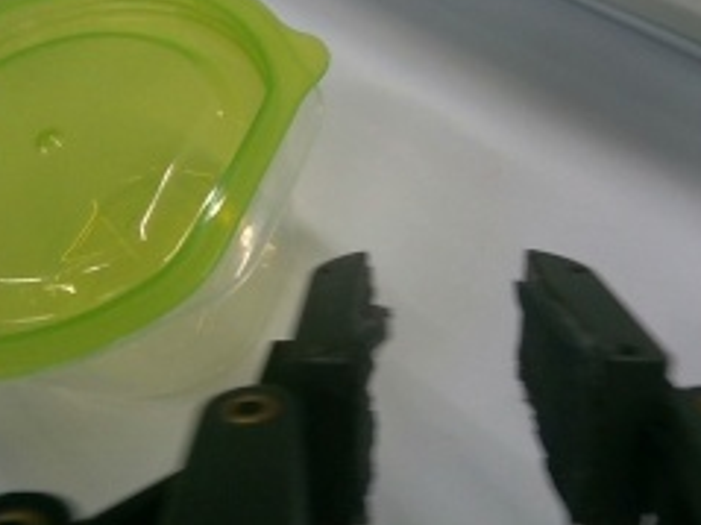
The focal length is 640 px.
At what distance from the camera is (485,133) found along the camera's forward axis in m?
0.191

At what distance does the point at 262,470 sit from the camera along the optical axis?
0.202 ft

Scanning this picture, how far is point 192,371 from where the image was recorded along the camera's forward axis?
17.2 cm

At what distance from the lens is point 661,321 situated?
0.154m

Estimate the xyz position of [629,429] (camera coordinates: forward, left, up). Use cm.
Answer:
(7.1, -3.2, -1.9)

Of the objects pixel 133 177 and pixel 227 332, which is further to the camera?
pixel 227 332

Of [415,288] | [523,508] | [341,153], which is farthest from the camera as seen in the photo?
[341,153]

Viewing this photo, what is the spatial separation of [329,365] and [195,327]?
0.109 metres

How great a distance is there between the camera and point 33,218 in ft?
0.464

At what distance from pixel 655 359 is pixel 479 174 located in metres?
0.121

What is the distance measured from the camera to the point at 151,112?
0.487 ft

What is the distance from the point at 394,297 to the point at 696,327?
2.99 inches

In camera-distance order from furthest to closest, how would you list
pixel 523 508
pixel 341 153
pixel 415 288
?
1. pixel 341 153
2. pixel 415 288
3. pixel 523 508

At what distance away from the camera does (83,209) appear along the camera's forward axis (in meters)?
0.141

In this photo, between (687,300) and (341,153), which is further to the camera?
(341,153)

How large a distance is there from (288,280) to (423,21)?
105 millimetres

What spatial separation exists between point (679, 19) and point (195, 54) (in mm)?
140

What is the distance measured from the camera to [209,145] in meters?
0.142

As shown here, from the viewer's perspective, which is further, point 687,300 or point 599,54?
point 599,54

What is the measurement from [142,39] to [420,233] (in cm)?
8.6

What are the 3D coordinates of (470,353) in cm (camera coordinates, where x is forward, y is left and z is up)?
(15.9, -3.0, -2.3)

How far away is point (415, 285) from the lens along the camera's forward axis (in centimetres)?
17.1

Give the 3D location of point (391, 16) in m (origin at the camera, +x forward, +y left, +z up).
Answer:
(0.223, -0.015, 0.086)
